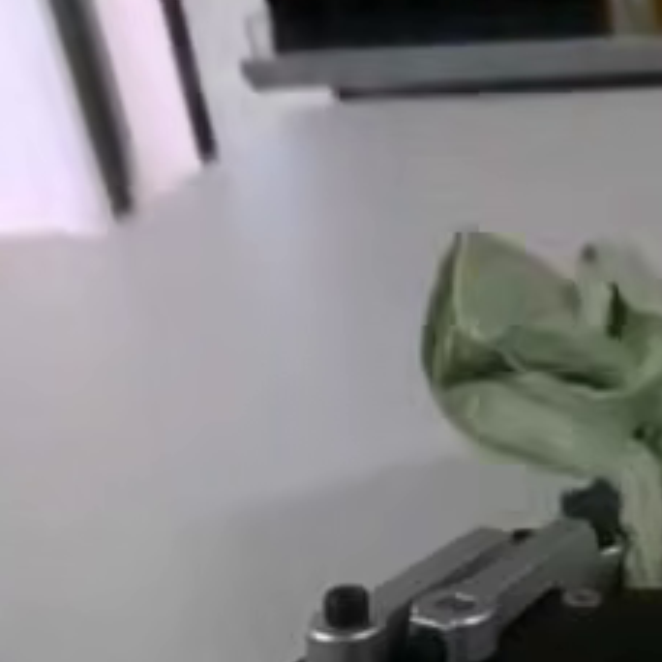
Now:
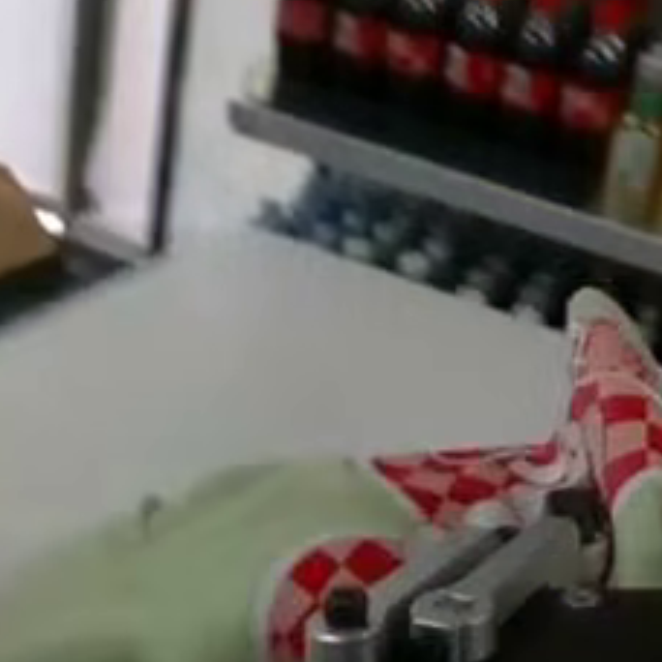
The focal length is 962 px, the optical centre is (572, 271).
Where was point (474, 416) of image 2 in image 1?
[567, 161]
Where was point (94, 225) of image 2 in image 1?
hidden
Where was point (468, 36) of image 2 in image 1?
out of view
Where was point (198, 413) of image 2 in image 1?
[328, 223]
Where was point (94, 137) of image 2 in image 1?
[130, 175]
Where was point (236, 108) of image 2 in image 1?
[248, 66]
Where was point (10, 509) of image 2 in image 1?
[205, 316]
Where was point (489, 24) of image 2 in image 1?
out of view
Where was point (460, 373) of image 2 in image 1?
[541, 139]
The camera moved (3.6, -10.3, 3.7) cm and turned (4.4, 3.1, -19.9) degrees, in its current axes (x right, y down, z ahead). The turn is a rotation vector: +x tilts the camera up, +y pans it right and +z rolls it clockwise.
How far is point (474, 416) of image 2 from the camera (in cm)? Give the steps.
Match in image 1: (567, 161)
Lens distortion: small
Corrected for the turn = (567, 161) rotated by (-4.4, -3.1, 19.9) degrees = (541, 230)
Shift in y = 230 − 416 = -186 px
Pixels from centre = 230 − 271 = -41 px
Depth = (focal length × move down − pixels from centre × move ahead) / shift = (962 × (-10.3) − (-41) × 3.7) / (-186) = (-9908.6 − (-151.7)) / (-186) = -9756.9 / (-186) = 52.5 cm
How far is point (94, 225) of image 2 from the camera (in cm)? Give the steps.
Match in image 1: hidden, so can't triangulate
Depth ≈ 204.2 cm
